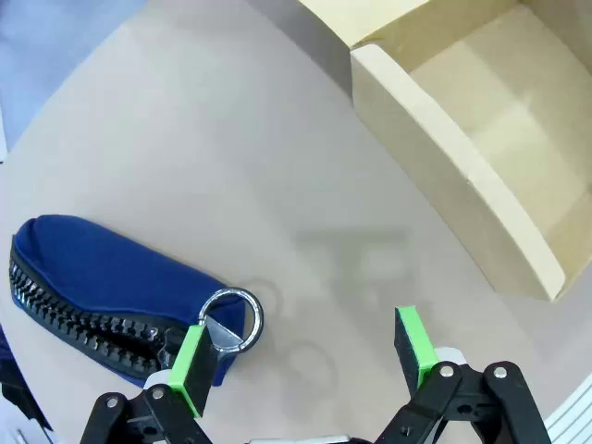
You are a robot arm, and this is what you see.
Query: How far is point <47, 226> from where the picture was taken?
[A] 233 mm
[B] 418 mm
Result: [A] 233 mm
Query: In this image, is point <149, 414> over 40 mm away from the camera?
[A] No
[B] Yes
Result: [B] Yes
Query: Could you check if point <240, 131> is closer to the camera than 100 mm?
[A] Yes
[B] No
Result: [B] No
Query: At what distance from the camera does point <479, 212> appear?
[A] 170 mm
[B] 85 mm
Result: [A] 170 mm
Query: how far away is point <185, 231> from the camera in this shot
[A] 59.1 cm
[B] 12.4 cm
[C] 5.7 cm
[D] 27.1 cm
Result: [D] 27.1 cm
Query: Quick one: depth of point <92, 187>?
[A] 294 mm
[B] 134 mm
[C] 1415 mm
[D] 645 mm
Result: [A] 294 mm
